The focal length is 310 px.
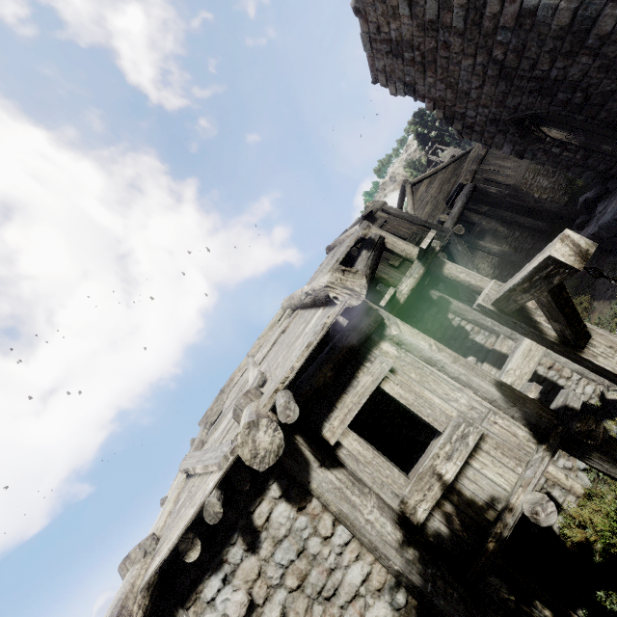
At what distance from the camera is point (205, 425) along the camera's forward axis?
9188mm

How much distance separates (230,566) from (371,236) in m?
6.76

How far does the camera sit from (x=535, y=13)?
741 cm

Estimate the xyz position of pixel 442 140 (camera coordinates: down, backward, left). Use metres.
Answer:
(-28.59, -52.44, -22.86)

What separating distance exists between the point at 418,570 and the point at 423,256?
5776 mm

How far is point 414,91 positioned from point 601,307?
10062 mm

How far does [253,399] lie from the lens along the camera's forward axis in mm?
4430

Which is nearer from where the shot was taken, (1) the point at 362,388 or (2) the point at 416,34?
(1) the point at 362,388

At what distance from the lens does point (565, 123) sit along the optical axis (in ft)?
34.9

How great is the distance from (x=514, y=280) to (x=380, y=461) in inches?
108

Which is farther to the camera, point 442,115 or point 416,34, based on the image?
point 442,115

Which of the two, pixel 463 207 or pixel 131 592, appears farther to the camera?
pixel 463 207

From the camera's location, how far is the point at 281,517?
3.96m

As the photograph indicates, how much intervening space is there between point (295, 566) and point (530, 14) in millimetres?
12244

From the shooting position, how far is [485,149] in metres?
18.5

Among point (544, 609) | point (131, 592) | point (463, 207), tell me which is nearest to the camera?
point (131, 592)

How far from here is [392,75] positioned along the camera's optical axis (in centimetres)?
1192

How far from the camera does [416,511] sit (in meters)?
3.64

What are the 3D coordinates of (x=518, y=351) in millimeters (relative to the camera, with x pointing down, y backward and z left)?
(856, -6152, -4182)

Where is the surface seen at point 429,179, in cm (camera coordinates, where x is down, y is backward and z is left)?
(-794, -1903, -746)

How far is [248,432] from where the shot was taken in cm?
356

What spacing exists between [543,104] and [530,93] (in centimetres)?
54

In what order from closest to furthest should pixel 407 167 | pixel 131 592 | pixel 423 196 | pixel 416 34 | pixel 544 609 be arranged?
pixel 131 592, pixel 544 609, pixel 416 34, pixel 423 196, pixel 407 167
